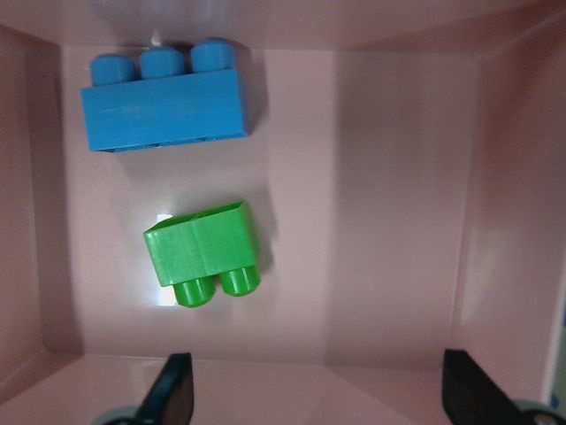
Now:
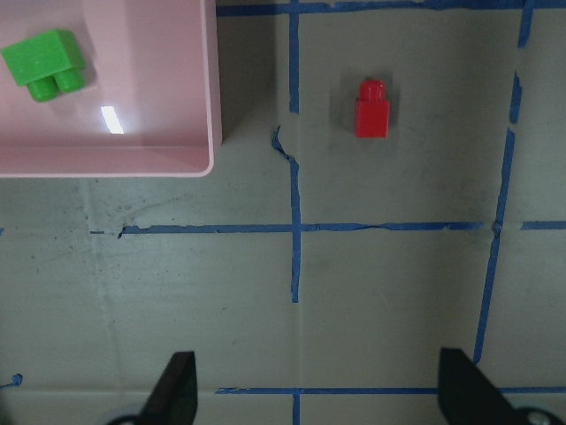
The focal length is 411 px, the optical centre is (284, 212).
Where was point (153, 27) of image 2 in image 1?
[372, 200]
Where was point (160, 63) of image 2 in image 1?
[374, 252]
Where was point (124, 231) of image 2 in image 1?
out of view
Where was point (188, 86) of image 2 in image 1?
[413, 287]
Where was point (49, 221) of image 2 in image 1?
out of view
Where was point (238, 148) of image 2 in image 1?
hidden
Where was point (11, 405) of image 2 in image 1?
out of view
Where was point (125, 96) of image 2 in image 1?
[310, 295]
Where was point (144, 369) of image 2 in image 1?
out of view
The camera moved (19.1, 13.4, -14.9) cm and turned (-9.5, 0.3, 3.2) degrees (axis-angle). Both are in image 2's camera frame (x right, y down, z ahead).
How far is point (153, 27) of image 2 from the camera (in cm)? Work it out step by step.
Same point in image 1: (372, 200)
Lens distortion: small
Without the rotation = (372, 200) rotated by (9.5, -0.3, -3.2) degrees = (369, 126)
Parallax in x = 369 - 153 = 216 px
Pixels from centre = 369 - 284 = 85 px
Depth = (focal length * move right - pixels from centre * move ahead) / parallax = (411 * 19.1 - 85 * (-14.9)) / 216 = (7850.1 - (-1266.5)) / 216 = 9116.6 / 216 = 42.2 cm
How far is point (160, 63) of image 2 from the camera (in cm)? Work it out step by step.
Same point in image 1: (374, 252)
Lens distortion: small
Without the rotation = (374, 252) rotated by (9.5, -0.3, -3.2) degrees = (372, 179)
Parallax in x = 372 - 160 = 212 px
Pixels from centre = 372 - 284 = 88 px
Depth = (focal length * move right - pixels from centre * move ahead) / parallax = (411 * 19.1 - 88 * (-14.9)) / 212 = (7850.1 - (-1311.2)) / 212 = 9161.3 / 212 = 43.2 cm
